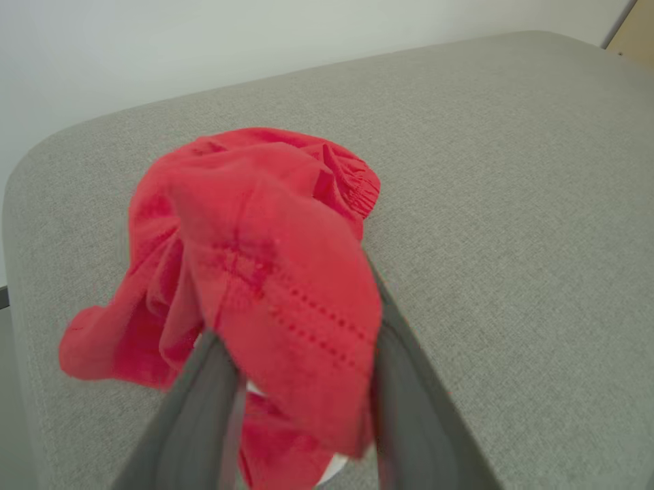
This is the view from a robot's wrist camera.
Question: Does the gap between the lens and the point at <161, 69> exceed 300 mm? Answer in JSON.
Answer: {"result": true}

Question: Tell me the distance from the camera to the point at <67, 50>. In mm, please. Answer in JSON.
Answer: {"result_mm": 339}

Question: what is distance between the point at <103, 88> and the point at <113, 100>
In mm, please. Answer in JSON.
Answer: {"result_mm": 18}

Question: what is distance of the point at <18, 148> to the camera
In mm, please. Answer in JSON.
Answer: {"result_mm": 384}

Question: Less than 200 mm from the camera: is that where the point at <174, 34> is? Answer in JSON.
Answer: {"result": false}

